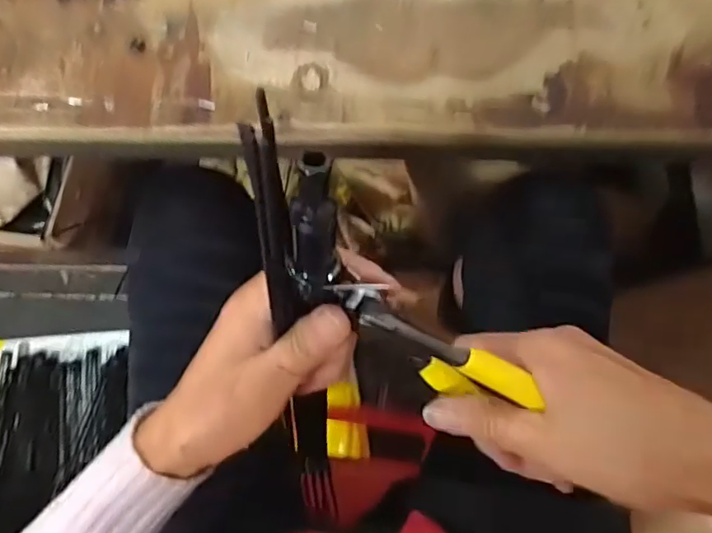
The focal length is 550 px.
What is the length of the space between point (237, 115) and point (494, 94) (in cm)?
18.3

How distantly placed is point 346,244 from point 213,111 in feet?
2.15

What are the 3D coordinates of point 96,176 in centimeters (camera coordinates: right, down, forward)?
(-44.1, -15.4, 90.7)

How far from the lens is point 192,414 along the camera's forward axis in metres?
0.27

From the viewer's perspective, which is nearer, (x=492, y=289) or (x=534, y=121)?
(x=534, y=121)

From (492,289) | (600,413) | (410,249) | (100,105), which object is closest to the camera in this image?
(600,413)

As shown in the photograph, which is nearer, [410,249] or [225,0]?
[225,0]

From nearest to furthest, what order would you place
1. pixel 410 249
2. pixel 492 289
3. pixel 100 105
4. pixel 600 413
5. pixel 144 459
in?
pixel 600 413
pixel 144 459
pixel 100 105
pixel 492 289
pixel 410 249

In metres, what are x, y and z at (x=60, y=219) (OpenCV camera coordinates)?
(-0.496, -0.080, 0.904)

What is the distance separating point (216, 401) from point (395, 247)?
0.75m

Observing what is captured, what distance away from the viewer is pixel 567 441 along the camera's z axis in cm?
24.3

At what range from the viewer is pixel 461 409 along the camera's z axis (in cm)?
26.9

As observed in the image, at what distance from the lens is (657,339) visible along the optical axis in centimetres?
67.6

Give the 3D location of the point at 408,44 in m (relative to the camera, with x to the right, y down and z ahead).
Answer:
(0.038, -0.164, 0.392)

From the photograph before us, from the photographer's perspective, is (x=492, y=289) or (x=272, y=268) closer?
(x=272, y=268)

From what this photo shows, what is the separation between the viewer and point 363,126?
1.256 ft

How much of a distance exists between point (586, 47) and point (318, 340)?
0.30 meters

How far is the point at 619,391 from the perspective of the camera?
243mm

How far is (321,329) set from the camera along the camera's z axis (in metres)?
0.25

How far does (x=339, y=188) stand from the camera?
1.11 m

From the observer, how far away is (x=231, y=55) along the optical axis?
39.1 cm

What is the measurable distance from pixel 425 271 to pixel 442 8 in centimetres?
61.8
